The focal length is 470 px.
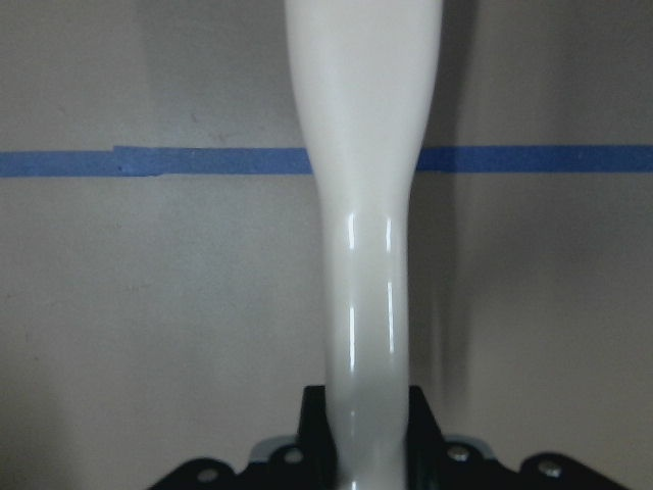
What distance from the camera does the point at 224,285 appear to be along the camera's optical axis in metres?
0.196

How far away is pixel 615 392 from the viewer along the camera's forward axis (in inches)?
8.07

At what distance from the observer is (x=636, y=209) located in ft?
0.588

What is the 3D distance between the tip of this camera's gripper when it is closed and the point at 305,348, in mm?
51

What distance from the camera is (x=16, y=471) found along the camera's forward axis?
9.21 inches

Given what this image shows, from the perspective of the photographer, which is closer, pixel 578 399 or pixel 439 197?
pixel 439 197

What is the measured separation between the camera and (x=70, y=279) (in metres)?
0.198

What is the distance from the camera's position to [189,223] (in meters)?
0.188

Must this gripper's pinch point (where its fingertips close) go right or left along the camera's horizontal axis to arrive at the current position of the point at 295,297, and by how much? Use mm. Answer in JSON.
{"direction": "left", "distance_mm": 26}

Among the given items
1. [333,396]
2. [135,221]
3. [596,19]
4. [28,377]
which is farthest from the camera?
[28,377]

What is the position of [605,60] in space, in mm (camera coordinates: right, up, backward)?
(96, 64, -163)

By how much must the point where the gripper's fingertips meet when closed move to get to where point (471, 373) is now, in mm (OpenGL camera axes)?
(50, 3, -44)

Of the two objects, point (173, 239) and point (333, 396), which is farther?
point (173, 239)

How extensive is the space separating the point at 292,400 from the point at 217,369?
0.036 meters

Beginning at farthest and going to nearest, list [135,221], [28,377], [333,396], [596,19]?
[28,377], [135,221], [596,19], [333,396]

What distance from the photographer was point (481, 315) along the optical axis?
0.196 meters

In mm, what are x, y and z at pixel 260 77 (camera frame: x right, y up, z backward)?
(-24, 61, -169)

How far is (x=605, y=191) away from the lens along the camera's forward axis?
0.582 ft

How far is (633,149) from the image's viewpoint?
0.172 m

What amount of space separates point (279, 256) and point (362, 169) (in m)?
0.078

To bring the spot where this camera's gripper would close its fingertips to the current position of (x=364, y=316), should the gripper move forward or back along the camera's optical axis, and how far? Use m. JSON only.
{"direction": "back", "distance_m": 0.034}

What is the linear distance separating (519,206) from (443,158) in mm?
35

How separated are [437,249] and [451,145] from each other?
4.1 centimetres

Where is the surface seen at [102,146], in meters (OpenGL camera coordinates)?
(-0.086, 0.038, -0.180)

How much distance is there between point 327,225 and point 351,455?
0.206 feet

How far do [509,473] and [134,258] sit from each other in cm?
15.5

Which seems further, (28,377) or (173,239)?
(28,377)
